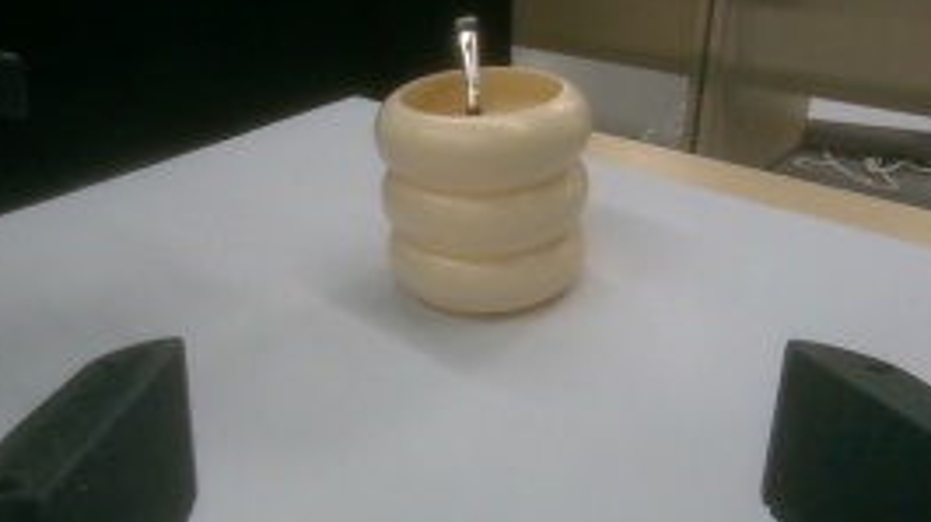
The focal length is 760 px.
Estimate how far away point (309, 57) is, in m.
1.12
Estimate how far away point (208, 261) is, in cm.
45.5
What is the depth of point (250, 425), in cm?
32.3
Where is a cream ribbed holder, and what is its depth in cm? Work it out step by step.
Position in the image: (484, 176)
Edges: (383, 190), (586, 190)
Size in pixels = 586 - 383 = 203 px
Real size ≈ 9.6 cm
Depth = focal length × real size / size in pixels = 760 × 9.6 / 203 = 35.9 cm
